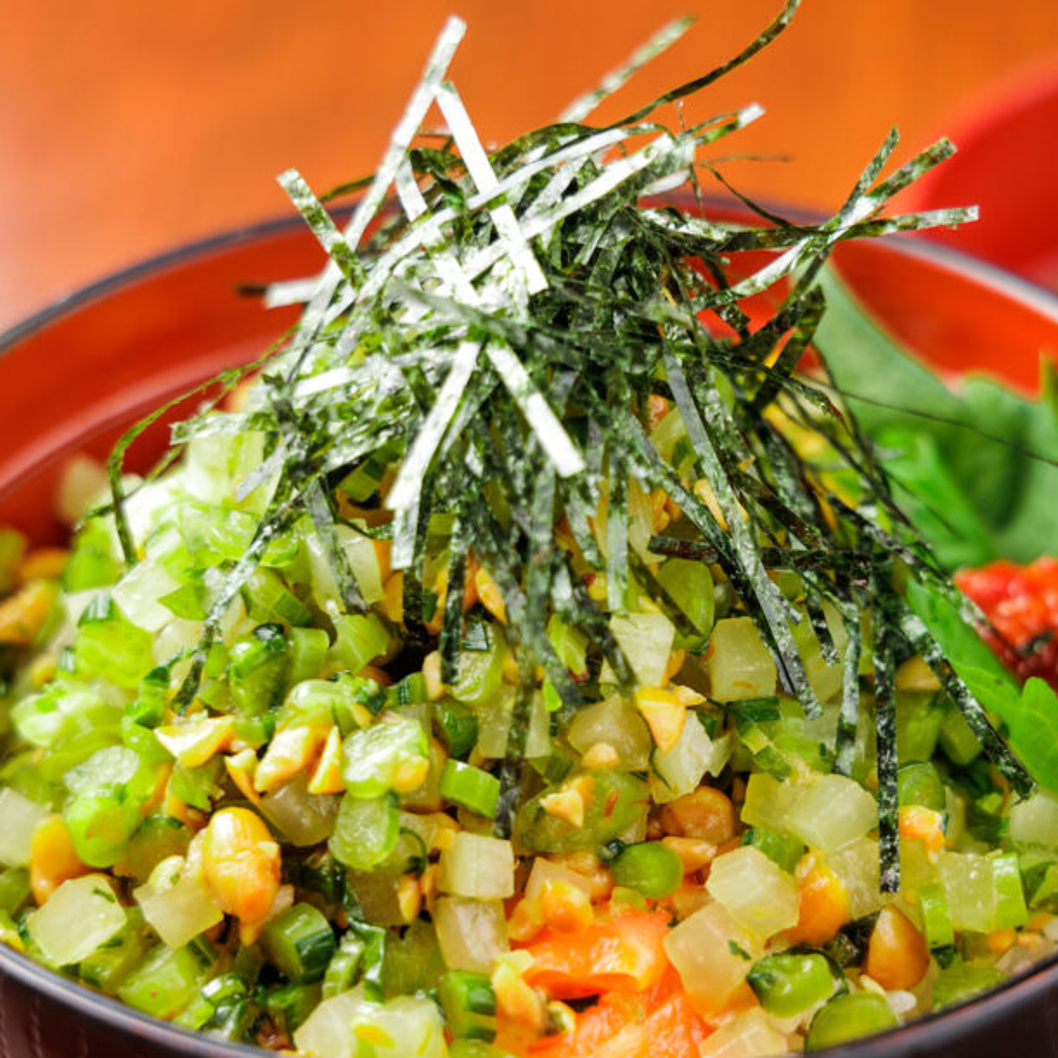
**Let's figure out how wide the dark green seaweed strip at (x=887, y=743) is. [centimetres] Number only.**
0.2

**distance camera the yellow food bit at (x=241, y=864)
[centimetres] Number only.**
19.7

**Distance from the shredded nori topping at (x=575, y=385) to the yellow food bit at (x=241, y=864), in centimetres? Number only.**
5.0

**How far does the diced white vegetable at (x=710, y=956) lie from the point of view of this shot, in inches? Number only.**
7.7

